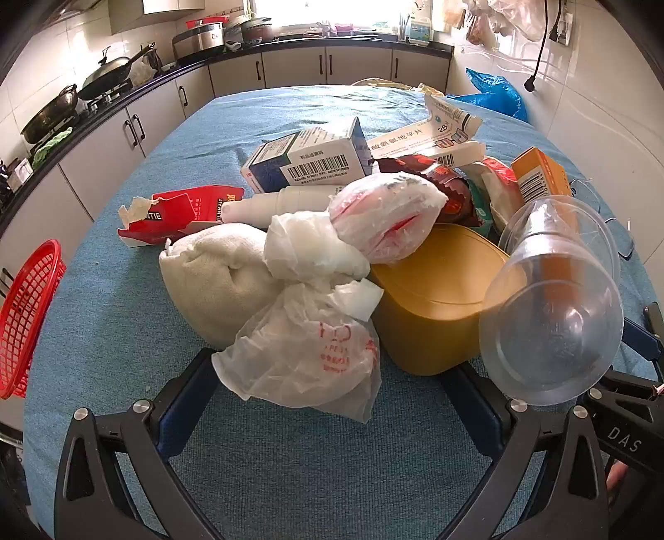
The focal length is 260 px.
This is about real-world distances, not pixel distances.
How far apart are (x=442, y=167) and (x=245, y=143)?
0.694ft

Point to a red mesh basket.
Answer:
[29,316]

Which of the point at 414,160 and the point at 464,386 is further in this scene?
the point at 414,160

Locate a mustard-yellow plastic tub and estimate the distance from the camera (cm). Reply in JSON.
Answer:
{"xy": [436, 299], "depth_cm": 8.0}

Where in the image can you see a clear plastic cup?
(552, 308)

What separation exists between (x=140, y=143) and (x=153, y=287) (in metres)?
1.091

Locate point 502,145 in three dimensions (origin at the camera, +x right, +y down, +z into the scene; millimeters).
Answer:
(241, -183, 261)

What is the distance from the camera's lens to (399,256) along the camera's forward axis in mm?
85

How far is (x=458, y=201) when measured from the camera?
0.349 feet

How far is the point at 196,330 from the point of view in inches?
3.47

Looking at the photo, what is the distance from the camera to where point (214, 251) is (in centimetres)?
8.0

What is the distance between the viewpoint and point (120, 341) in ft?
0.359

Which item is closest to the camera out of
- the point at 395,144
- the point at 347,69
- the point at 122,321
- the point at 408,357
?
the point at 408,357

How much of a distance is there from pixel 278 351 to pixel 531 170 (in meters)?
0.159

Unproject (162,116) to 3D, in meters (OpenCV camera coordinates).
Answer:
(-0.794, -0.752, 0.826)

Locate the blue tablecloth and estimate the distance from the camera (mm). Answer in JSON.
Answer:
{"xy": [137, 316], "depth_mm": 120}

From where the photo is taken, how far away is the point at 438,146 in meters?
0.146

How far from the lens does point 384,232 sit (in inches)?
3.10

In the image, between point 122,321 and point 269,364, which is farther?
point 122,321

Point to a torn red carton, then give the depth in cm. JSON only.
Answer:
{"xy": [187, 212], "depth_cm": 11.7}

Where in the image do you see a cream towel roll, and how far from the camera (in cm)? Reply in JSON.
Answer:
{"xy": [216, 278], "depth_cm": 7.9}

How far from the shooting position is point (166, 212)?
11.1 centimetres

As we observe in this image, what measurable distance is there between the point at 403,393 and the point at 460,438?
0.119 ft
